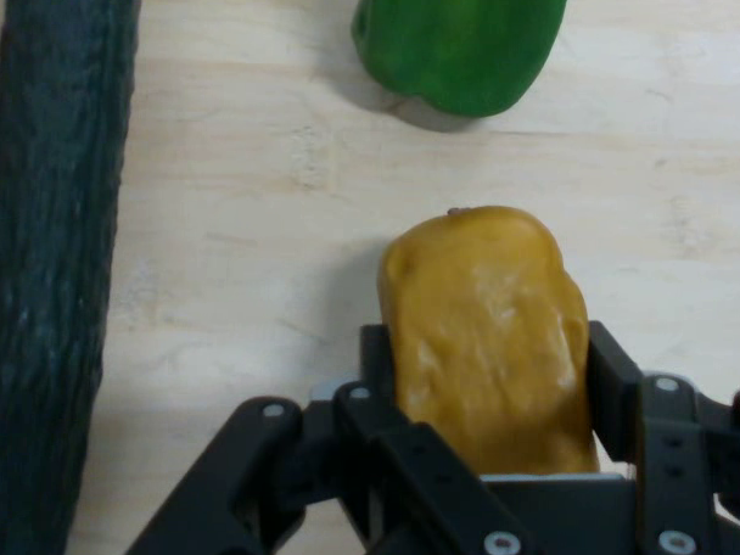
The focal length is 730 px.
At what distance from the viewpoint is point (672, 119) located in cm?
28.1

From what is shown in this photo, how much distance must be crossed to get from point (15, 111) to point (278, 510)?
132 millimetres

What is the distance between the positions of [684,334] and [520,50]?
0.360ft

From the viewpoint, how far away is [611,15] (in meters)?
0.294

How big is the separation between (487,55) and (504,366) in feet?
0.348

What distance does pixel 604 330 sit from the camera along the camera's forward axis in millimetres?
183

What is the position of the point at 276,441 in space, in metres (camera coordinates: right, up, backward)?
(-0.017, -0.029, -0.132)

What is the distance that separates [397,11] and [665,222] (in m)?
0.121

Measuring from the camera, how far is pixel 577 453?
0.165m

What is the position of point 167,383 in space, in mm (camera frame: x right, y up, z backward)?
(-59, -31, -216)

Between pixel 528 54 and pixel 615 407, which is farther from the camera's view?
pixel 528 54

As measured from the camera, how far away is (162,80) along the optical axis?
251mm

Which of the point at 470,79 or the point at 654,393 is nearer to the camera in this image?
the point at 654,393

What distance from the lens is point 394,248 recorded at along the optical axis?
195mm

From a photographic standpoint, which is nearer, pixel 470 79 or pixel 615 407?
pixel 615 407

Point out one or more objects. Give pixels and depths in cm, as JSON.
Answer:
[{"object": "green bell pepper", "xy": [460, 40], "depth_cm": 22.6}, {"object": "long dark cucumber", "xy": [46, 265], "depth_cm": 18.7}]

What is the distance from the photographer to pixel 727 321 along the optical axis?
0.838 ft

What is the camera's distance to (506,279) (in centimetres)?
18.0
